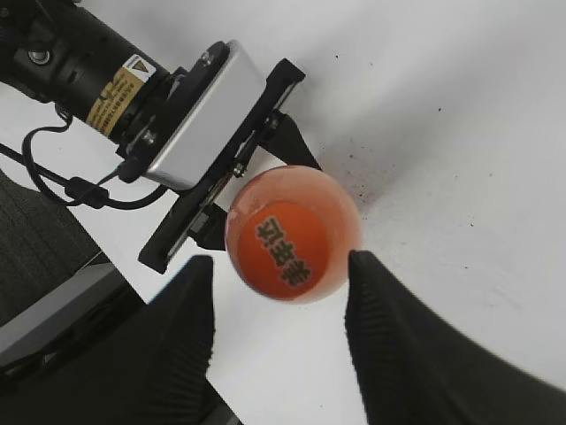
the cap at (285, 251) camera range (centimeters): 13.2
the surface at (32, 284) camera range (centimeters): 117.8
the surface at (519, 179) camera range (centimeters): 36.5
the surface at (11, 224) camera range (centimeters): 118.0
the surface at (431, 116) camera range (centimeters): 37.1
the surface at (495, 34) camera range (centimeters): 36.8
